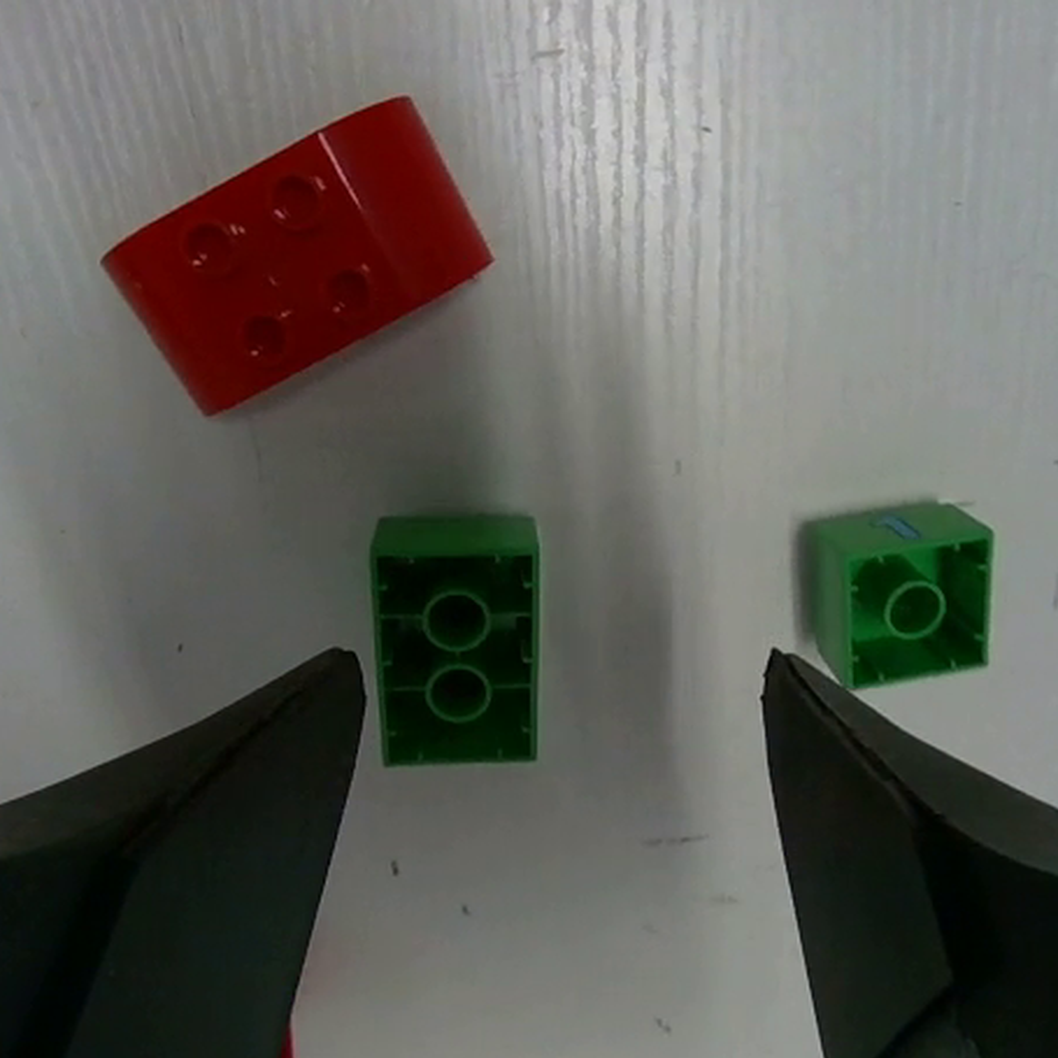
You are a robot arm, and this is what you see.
Input: Which of the lego located at 342,233 or the green brick located at 454,580 has the larger y coordinate if y increases downward in the image?
Output: The green brick.
Input: If the photo were rotated 180 degrees, which side would the lego located at 342,233 end up on, left or right?
Output: Right.
Input: Using top-left origin pixel coordinates, which of the lego located at 342,233 or the green brick located at 454,580 has the maximum vertical coordinate?
Output: The green brick.
Input: To keep a napkin apart from the lego located at 342,233, which side of the photo, left or right, should it be placed on?
Output: Right.
